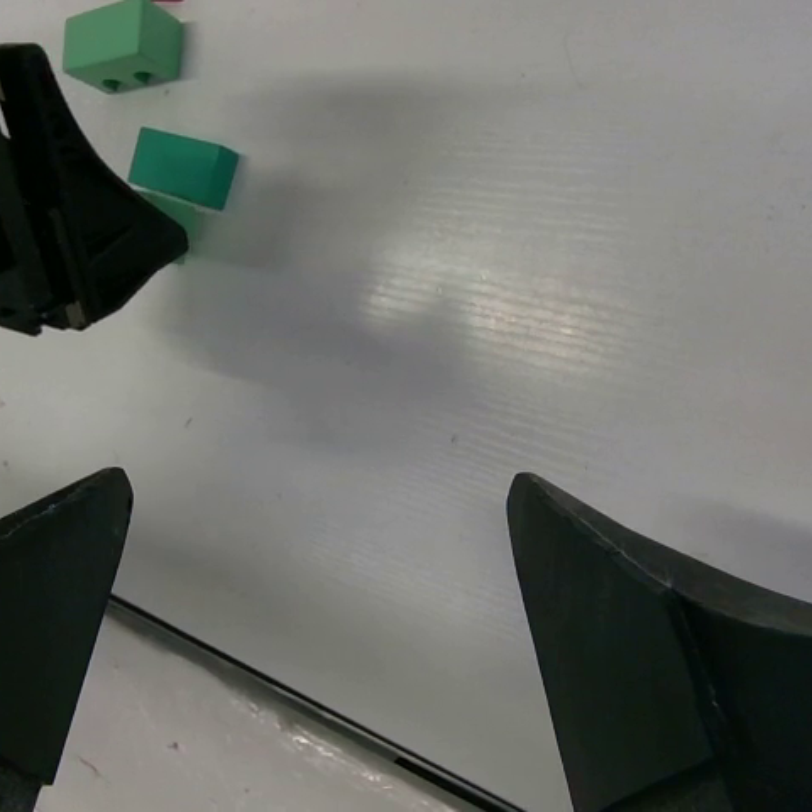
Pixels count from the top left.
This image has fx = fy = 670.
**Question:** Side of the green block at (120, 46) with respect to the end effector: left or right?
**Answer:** Left.

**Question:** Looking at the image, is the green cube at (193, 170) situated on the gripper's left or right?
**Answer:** Left.

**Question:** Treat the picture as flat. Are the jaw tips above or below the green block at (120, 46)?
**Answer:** Below.

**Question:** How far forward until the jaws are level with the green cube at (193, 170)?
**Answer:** 21.7cm.

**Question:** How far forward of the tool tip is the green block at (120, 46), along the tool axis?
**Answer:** 27.1cm.

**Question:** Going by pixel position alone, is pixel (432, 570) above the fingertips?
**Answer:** No.

